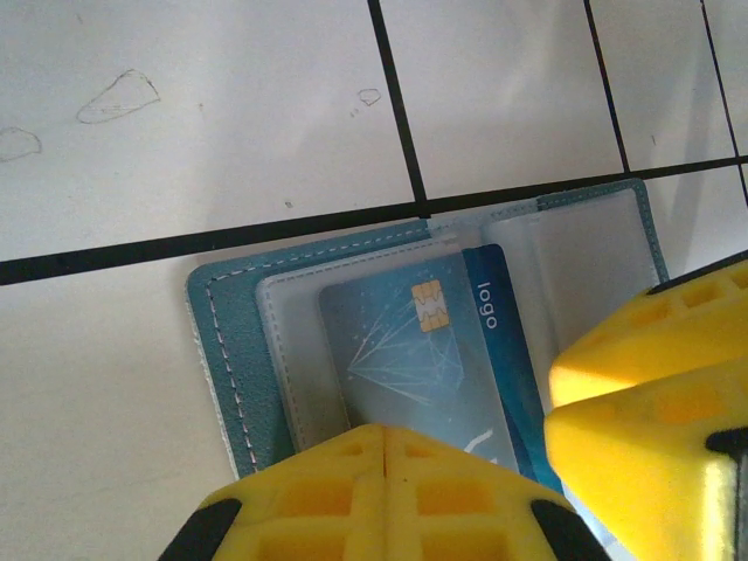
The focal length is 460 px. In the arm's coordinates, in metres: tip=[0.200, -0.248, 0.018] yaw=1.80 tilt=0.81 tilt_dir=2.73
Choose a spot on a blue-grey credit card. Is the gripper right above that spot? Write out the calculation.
Blue-grey credit card: pixel (424, 336)
Where the gripper would land: (352, 443)
Offset right in the picture ≈ 0.013 m
Offset up in the picture ≈ 0.024 m
Picture right, in the arm's axes = (cos(yaw), sin(yaw)) = (cos(1.80), sin(1.80)) = (-0.227, 0.974)
Picture up, in the arm's axes = (-sin(yaw), cos(yaw)) = (-0.974, -0.227)
Move = offset right · picture right + offset up · picture up = 0.013 · (-0.227, 0.974) + 0.024 · (-0.974, -0.227) = (-0.026, 0.007) m
New position = tip + move = (0.200, -0.248) + (-0.026, 0.007) = (0.174, -0.241) m
Distance to move = √((-0.026)² + 0.007²) = 0.027 m
Lined up (within 0.02 m)? 0.027 ≥ 0.02, so no
